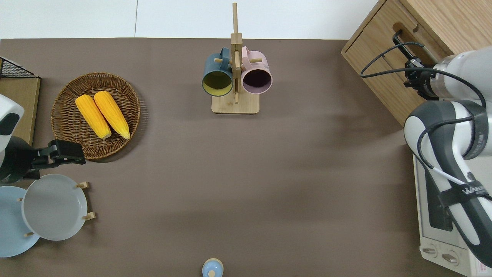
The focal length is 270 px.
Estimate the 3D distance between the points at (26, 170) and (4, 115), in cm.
10.1
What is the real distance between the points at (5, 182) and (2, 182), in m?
0.003
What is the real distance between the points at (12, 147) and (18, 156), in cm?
1.4
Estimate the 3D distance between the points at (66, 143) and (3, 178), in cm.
9.5
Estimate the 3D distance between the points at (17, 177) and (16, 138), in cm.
5.8
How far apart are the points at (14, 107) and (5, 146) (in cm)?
5.3
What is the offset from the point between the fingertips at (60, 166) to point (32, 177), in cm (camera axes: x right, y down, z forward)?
-3.7, 1.8, -2.2
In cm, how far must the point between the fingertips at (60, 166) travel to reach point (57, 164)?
7.9
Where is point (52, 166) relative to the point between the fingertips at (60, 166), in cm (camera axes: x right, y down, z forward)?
3.7, -0.8, -7.2
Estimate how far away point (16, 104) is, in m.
0.351
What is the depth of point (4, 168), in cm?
36.4
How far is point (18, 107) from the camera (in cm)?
35.0
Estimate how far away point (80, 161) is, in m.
0.508
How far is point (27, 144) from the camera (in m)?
0.405
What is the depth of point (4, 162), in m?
0.363
